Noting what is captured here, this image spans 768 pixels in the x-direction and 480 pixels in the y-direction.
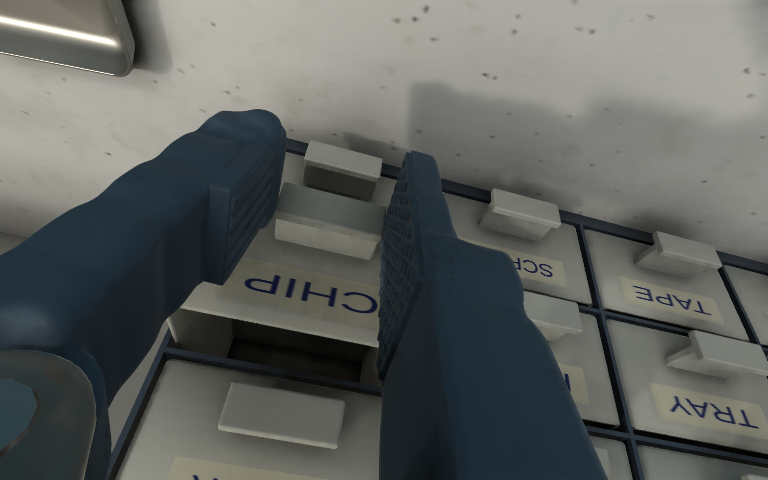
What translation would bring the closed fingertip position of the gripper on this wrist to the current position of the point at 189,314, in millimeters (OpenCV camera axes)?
(-76, 45, 15)

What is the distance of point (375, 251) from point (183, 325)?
0.075 metres

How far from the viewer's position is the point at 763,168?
8.29 inches

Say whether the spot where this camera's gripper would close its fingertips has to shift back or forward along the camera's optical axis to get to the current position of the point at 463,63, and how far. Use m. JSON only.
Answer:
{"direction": "forward", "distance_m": 0.040}

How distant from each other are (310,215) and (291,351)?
168mm

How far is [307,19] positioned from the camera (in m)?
0.175

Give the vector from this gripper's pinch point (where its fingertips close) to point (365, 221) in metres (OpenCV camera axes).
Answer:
(-0.009, 0.010, -0.004)

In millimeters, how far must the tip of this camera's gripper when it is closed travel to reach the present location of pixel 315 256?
36

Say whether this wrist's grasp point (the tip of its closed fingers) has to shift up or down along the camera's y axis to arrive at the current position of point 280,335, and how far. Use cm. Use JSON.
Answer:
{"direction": "down", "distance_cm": 7.6}

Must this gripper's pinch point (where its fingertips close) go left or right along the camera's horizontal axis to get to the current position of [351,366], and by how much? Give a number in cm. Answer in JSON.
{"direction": "left", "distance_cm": 2.4}

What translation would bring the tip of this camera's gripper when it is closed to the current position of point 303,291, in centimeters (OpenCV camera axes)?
(-3.0, 3.4, -0.1)

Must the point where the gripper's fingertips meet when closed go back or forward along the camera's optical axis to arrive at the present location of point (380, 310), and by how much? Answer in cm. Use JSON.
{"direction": "back", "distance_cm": 3.5}

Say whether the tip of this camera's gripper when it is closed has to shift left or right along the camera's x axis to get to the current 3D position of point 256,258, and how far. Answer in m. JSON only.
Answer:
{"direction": "left", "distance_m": 0.047}

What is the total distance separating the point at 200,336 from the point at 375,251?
0.292 ft

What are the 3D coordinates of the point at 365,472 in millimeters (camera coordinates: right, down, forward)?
(-6, 79, 143)

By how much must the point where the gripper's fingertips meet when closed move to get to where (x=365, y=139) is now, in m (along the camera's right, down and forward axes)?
(-0.012, -0.036, 0.078)

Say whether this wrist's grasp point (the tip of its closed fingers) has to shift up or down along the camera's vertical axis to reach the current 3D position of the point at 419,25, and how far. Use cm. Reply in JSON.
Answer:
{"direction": "up", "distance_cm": 7.1}

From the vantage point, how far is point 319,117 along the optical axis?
8.41 inches

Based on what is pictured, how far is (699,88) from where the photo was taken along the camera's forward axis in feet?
0.595

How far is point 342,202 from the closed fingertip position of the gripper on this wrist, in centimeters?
1.7
